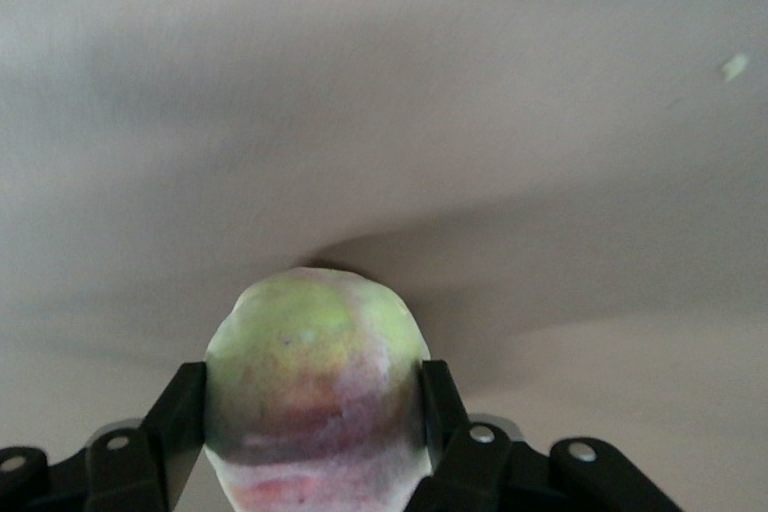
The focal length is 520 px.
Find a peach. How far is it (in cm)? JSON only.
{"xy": [316, 352], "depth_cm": 13.8}
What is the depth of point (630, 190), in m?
0.161
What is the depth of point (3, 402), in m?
0.234
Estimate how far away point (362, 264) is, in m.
0.183
